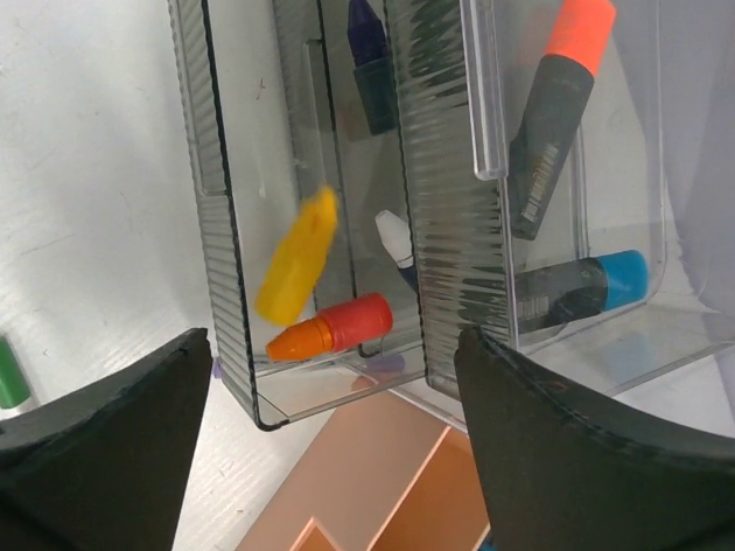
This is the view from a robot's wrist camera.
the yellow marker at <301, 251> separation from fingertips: 2.8 inches
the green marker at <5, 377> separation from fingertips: 6.7 inches
